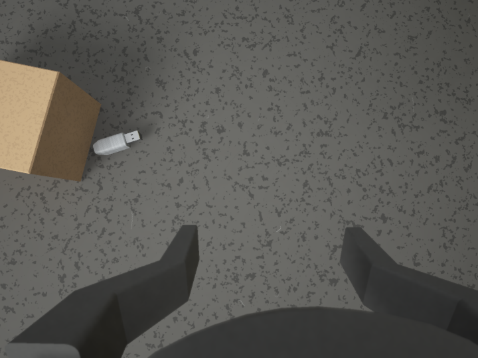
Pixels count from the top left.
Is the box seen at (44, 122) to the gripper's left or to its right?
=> left
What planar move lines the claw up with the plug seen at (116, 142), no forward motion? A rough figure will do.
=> left: 12 cm, up: 1 cm
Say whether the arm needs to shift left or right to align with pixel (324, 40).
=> right
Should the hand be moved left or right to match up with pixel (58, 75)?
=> left
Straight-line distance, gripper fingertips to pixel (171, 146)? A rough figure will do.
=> 16 cm
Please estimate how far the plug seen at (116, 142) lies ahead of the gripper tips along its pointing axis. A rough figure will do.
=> 13 cm
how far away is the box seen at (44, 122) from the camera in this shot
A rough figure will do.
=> 16 cm
